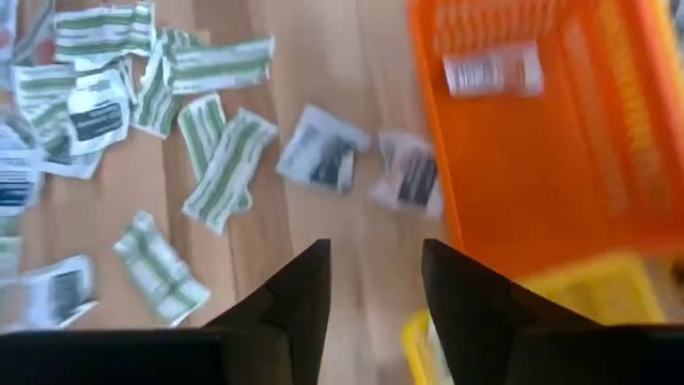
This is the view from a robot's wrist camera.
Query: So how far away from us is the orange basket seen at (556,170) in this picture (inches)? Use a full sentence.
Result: Along the camera's viewing axis, the orange basket seen at (556,170) is 8.5 in out.
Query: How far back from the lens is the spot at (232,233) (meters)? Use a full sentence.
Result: In camera coordinates, the spot at (232,233) has a depth of 0.238 m.
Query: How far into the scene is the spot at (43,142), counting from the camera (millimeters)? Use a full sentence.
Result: Measured from the camera, the spot at (43,142) is 254 mm away.
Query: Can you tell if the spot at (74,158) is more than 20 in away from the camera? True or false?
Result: false
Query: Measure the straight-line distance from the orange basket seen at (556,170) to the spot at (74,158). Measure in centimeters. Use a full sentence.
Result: The vector from the orange basket seen at (556,170) to the spot at (74,158) has a length of 33.3 cm.
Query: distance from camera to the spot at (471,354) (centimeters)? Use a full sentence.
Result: Relative to the camera, the spot at (471,354) sits at a depth of 7.3 cm.
